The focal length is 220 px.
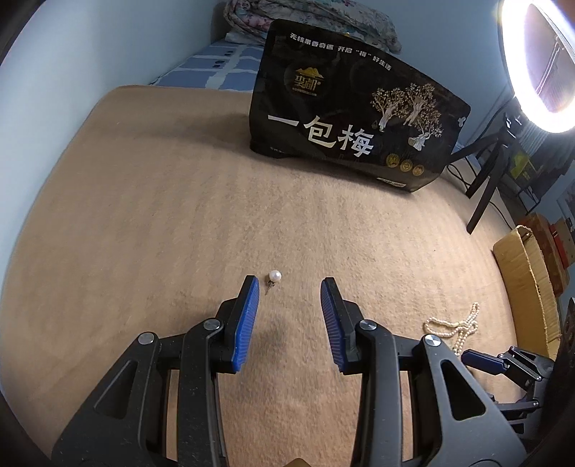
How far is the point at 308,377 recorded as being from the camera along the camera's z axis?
120 mm

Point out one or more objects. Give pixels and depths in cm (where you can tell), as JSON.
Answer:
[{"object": "small pearl earring", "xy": [274, 277], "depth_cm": 15.2}, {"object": "ring light", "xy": [543, 61]}, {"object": "black printed bag", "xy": [354, 122], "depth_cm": 19.7}]

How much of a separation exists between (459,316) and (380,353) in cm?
19.8

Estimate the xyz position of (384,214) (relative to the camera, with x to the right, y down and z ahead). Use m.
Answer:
(0.105, -0.013, 0.225)

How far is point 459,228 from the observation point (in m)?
0.259

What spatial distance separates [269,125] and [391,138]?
0.420 ft

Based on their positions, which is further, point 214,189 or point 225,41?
point 225,41

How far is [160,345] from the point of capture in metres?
0.065

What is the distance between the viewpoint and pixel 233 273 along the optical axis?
150 millimetres

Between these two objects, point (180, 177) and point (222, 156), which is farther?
point (222, 156)

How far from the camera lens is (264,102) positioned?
0.184 meters

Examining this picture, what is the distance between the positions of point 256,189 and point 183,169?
75 mm

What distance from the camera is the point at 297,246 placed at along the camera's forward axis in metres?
0.176

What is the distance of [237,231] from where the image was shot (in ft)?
0.557

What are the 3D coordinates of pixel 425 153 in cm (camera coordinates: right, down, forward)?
(15.9, -8.5, 21.0)

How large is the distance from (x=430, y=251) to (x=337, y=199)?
0.125 meters

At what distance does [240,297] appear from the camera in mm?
97

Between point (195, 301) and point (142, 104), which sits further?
point (142, 104)
